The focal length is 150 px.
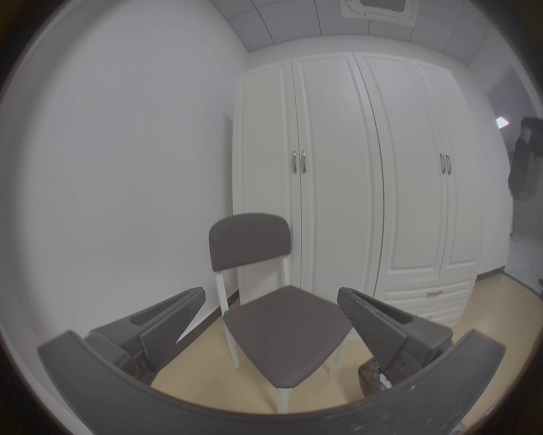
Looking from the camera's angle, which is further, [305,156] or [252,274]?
[252,274]

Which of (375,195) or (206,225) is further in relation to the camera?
(206,225)

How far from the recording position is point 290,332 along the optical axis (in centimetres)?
38.9

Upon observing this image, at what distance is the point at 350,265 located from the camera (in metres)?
0.651

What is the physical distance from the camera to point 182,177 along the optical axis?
71.9 centimetres

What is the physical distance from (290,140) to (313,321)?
0.800 metres

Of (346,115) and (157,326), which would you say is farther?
(346,115)

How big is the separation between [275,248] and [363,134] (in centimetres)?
68.8

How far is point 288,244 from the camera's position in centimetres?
69.7

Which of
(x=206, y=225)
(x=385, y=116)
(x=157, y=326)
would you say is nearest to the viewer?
(x=157, y=326)

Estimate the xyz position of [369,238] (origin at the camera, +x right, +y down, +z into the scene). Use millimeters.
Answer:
(466, 98, 610)

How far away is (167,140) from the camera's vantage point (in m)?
0.598

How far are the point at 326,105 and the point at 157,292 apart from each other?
126.0 centimetres

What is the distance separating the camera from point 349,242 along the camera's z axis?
2.112ft

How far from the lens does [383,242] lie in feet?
1.925

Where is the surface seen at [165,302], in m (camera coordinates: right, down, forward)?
(-0.058, 0.047, 0.063)

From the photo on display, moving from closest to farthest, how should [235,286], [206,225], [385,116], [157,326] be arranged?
[157,326], [385,116], [206,225], [235,286]

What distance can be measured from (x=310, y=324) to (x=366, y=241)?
0.450 meters

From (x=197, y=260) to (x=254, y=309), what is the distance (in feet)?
1.668

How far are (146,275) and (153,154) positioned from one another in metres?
0.555

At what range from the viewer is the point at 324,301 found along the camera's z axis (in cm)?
53.8

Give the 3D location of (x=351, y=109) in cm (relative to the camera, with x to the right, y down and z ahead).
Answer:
(40.1, -54.1, 57.3)

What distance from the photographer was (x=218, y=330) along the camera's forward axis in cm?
82.9
